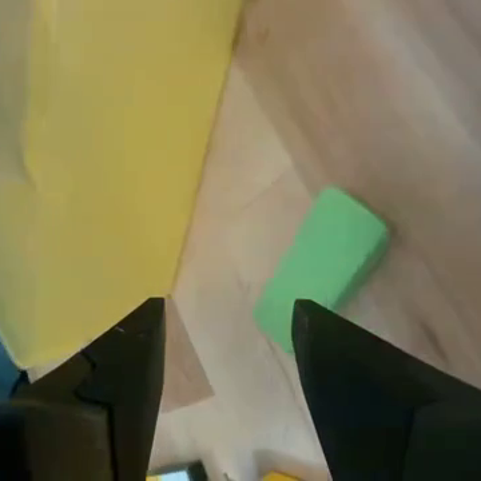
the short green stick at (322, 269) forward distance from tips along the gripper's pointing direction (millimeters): 19
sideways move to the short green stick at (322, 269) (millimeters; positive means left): -28
